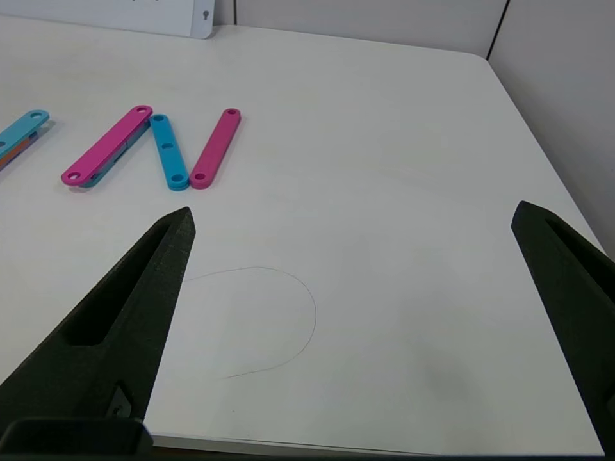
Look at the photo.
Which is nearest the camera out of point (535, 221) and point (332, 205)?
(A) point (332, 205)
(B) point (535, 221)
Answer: (B)
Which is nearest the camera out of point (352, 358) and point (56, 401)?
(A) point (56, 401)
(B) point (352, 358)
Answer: (A)
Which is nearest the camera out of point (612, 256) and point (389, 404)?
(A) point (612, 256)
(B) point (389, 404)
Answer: (B)
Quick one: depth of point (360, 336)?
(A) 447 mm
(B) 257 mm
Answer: (B)
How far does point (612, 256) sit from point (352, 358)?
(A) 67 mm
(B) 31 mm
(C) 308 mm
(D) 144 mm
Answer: (C)
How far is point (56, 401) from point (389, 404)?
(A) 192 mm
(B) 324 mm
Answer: (A)
